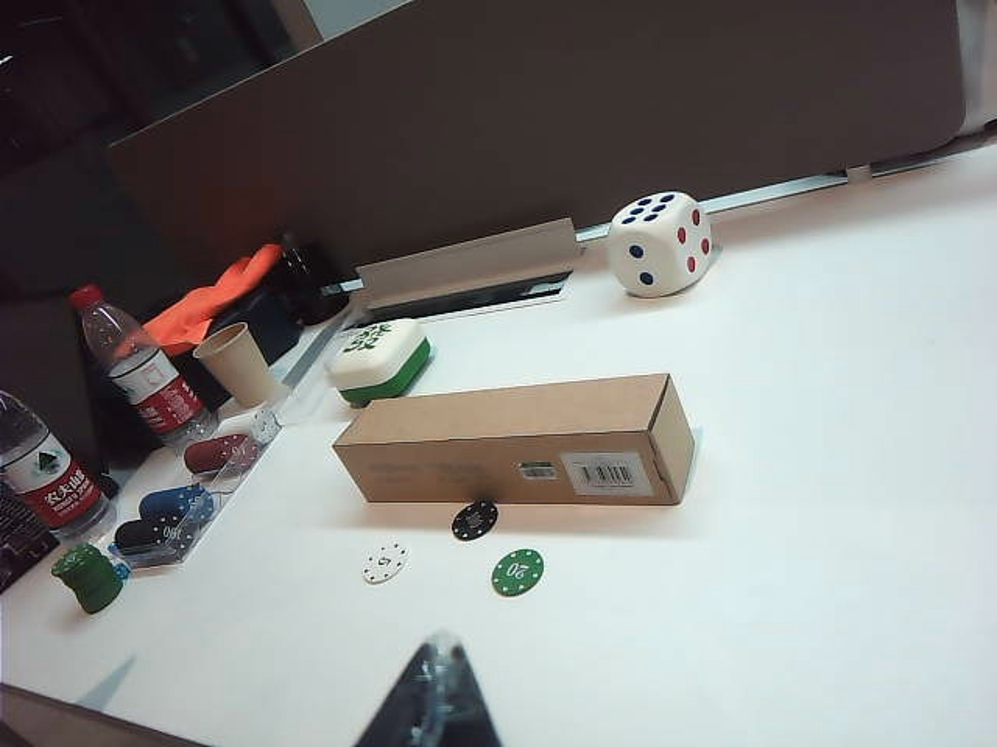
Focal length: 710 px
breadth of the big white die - 11.0 cm
